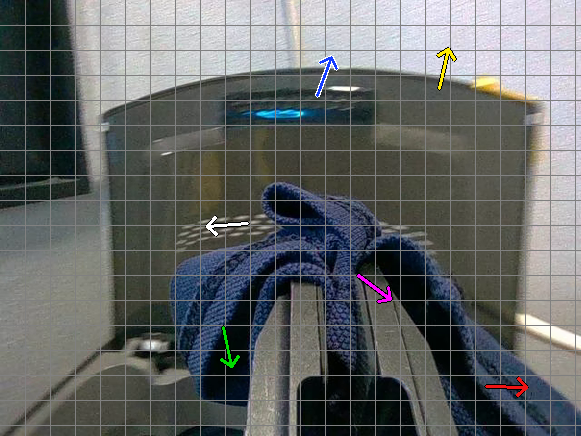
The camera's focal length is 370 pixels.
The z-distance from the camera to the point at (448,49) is 48.1 cm.
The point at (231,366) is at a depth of 9.0 cm.
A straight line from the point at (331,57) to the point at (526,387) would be 50.2 cm long.
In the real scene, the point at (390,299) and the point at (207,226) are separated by 33.5 cm, point to point.
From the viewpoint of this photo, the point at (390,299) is 8.0 cm away.
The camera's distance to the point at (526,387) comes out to 8.7 cm.
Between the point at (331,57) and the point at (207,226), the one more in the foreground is the point at (207,226).
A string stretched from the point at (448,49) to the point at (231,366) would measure 51.7 cm.
